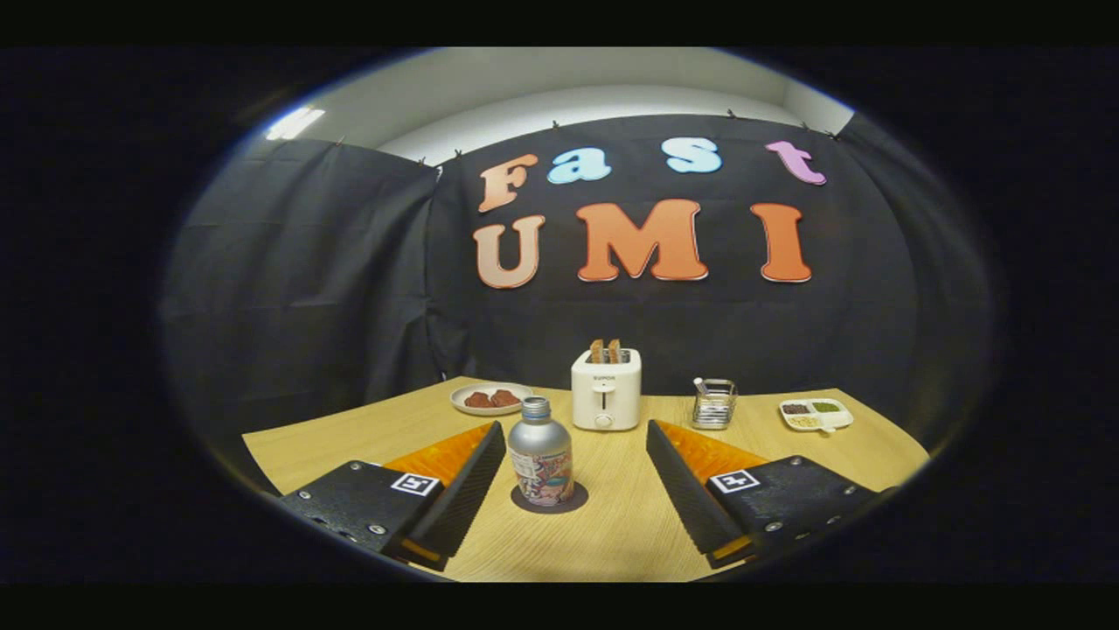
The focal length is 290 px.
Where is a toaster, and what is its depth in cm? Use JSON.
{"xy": [604, 381], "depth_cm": 50.4}
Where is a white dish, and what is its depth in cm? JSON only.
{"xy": [487, 388], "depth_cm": 78.2}
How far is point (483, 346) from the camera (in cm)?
103.3
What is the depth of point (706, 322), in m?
0.719
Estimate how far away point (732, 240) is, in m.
0.662
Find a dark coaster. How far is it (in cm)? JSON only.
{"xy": [573, 504], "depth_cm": 30.3}
